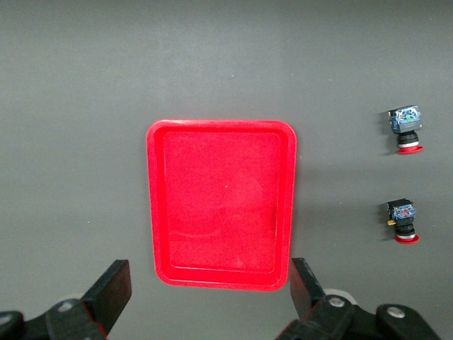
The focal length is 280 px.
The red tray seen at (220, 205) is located 36.8 cm from the end effector's fingertips.
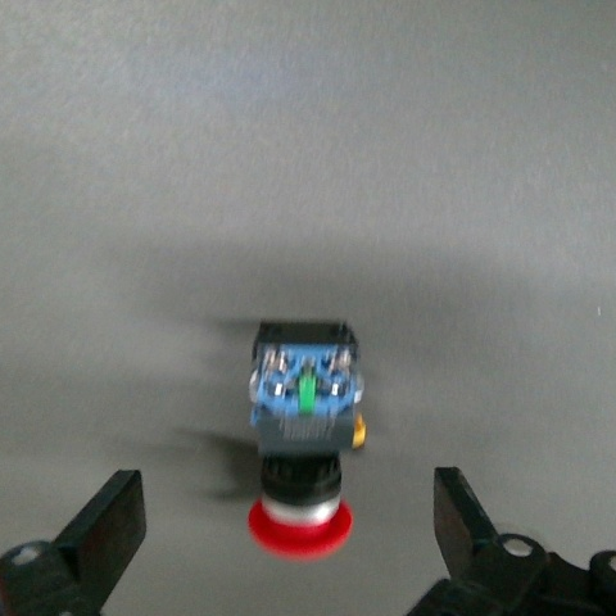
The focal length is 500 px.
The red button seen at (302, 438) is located 2.4 cm from the end effector's fingertips.
